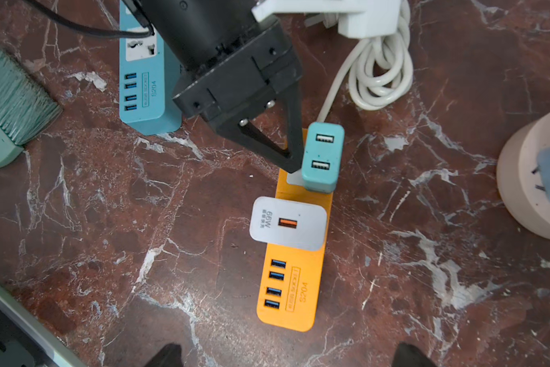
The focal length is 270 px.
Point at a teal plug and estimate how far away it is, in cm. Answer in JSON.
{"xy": [324, 142], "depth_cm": 18.8}
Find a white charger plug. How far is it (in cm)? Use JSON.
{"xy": [287, 224], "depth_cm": 18.3}
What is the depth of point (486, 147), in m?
0.245
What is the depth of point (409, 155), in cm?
25.4
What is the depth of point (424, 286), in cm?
23.8
